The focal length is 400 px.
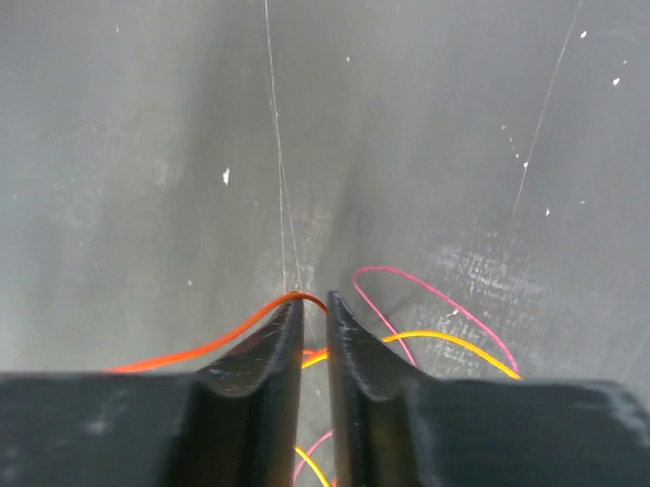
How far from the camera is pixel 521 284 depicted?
0.16m

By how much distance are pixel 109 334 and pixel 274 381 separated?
0.516ft

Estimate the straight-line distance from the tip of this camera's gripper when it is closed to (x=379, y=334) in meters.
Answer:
0.04

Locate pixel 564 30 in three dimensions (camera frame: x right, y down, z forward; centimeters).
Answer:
(8.9, -8.1, 14.6)

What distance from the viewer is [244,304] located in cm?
18.1

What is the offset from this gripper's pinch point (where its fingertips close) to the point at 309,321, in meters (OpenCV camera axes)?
(-0.003, 0.013, 0.029)

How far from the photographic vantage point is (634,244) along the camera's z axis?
0.15 m

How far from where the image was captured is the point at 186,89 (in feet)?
0.56

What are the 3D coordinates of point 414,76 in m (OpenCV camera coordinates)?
(0.035, -0.067, 0.156)

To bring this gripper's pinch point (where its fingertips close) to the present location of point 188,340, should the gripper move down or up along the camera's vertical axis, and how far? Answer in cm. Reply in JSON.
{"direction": "down", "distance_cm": 2.4}

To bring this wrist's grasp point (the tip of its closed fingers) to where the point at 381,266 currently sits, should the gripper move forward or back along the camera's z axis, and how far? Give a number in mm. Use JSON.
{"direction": "forward", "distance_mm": 21}

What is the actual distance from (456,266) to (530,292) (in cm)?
3.2

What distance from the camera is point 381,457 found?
0.05 metres

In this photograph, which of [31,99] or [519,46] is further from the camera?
[31,99]

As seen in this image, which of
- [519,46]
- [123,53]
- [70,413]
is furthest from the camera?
[123,53]

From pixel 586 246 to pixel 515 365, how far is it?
0.06 m

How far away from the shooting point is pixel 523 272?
162mm

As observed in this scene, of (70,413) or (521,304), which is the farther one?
(521,304)

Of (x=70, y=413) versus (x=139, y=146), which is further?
(x=139, y=146)

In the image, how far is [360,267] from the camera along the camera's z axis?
17.1cm

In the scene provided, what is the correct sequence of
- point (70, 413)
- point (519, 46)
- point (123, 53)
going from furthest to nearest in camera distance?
point (123, 53) > point (519, 46) > point (70, 413)

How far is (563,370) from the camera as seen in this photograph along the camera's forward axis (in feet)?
0.54

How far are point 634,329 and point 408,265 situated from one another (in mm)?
94

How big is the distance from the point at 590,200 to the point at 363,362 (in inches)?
4.98

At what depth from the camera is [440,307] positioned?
169 mm

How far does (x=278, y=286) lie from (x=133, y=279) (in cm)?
7.0

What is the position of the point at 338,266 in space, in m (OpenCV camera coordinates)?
(0.006, 0.008, 0.172)
